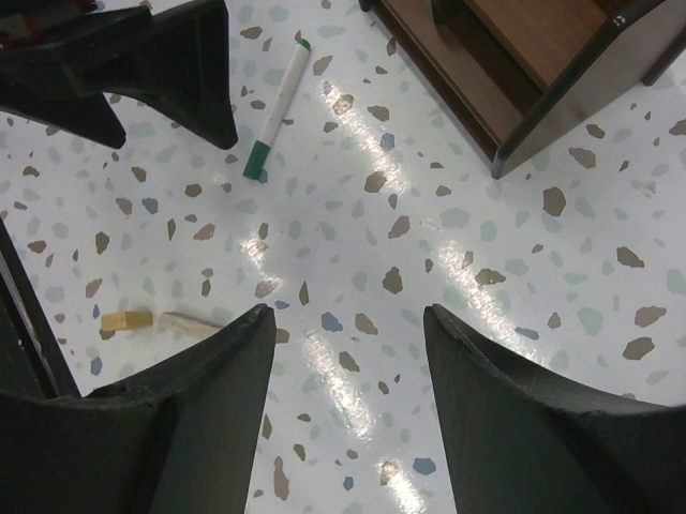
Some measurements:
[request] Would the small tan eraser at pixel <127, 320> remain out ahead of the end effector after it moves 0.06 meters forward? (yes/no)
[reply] yes
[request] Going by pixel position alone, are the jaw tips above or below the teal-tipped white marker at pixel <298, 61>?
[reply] below
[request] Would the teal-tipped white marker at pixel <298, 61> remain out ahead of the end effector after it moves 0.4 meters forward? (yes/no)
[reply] no
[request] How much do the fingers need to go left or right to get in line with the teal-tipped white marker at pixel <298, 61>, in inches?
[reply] left by 1.7
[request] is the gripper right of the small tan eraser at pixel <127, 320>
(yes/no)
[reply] yes
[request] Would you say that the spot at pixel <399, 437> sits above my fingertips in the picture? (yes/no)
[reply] no
